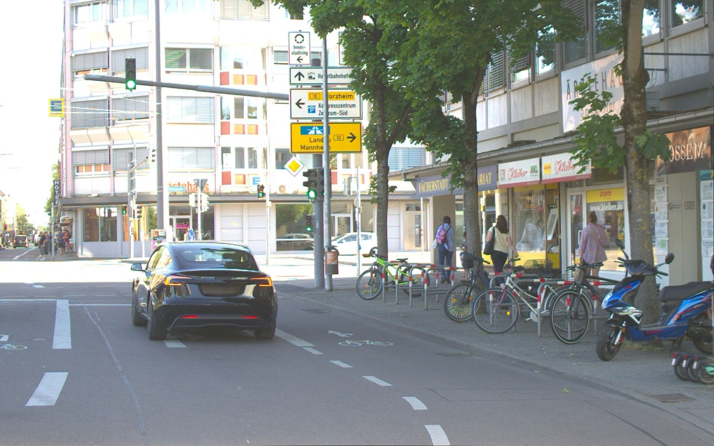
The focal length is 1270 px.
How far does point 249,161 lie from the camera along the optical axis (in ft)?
256

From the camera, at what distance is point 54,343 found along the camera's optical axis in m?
18.0

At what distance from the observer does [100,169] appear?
78561mm

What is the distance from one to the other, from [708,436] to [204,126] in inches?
2709

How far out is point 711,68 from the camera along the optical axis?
23.2 metres

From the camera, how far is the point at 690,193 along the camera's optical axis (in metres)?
24.5

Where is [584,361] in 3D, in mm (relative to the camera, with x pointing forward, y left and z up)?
(15168, -2737, -1689)

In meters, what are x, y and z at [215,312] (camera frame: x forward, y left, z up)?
(17.28, 1.88, -1.26)

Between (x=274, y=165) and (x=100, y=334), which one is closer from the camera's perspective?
(x=100, y=334)

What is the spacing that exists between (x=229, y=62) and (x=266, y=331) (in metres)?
61.2

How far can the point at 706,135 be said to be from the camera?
20.2 metres

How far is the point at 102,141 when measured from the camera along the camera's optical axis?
257 ft

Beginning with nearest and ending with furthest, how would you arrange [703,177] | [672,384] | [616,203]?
1. [672,384]
2. [703,177]
3. [616,203]

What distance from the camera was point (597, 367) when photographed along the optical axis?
14383 millimetres

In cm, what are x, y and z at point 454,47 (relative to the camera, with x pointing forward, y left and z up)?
(1847, -145, 247)

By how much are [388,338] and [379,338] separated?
137 mm

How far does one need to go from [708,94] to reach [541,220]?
32.0 feet

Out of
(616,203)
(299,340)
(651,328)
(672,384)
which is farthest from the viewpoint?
(616,203)

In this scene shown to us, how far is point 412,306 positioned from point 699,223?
576cm

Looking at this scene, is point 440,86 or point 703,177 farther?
point 703,177

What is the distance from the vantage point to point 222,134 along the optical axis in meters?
77.3

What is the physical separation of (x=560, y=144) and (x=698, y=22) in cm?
349

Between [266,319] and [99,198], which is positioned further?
[99,198]
